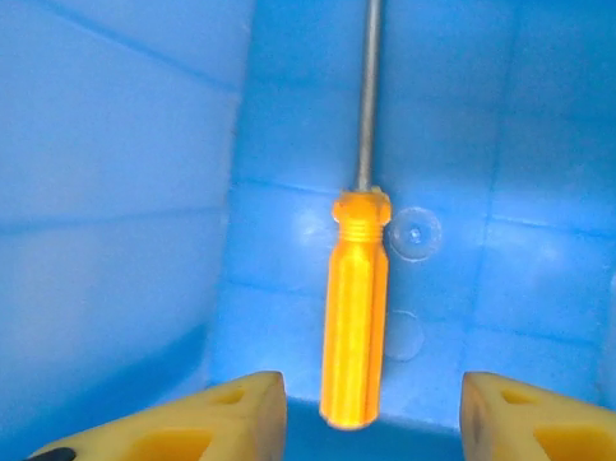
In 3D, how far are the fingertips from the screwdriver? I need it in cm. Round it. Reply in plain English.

Straight-line range from the fingertips to the screwdriver: 5 centimetres.

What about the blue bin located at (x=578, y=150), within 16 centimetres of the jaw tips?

Yes.

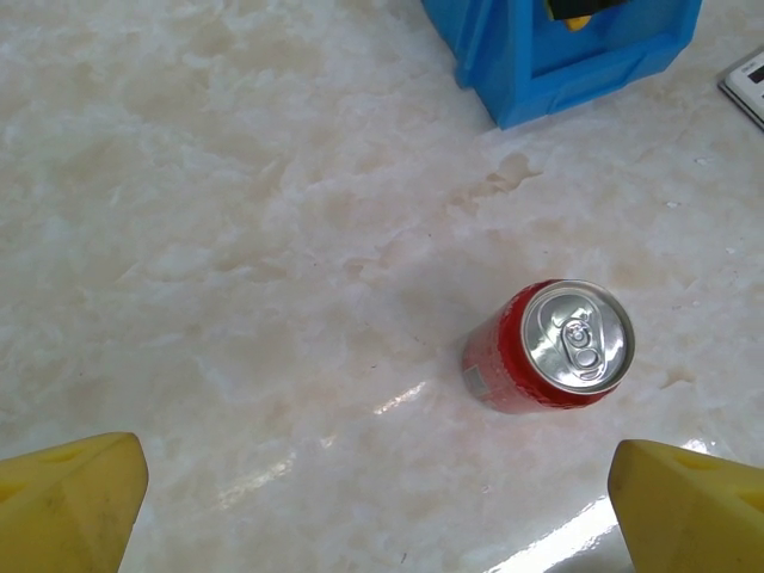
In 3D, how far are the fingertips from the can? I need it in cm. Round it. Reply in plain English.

Straight-line range from the fingertips to the can: 15 centimetres.

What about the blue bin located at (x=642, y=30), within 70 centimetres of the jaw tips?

Yes.

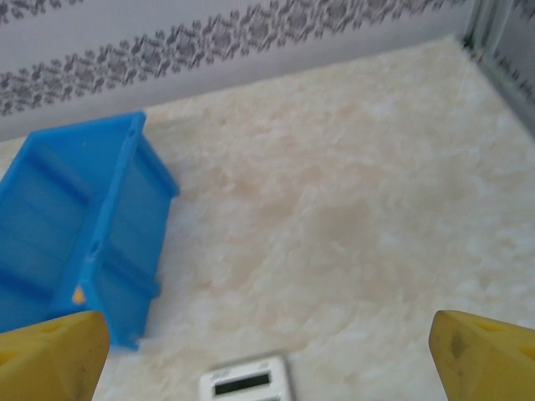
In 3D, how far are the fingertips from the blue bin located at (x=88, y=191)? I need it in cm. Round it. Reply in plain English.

Straight-line range from the fingertips to the blue bin: 44 centimetres.

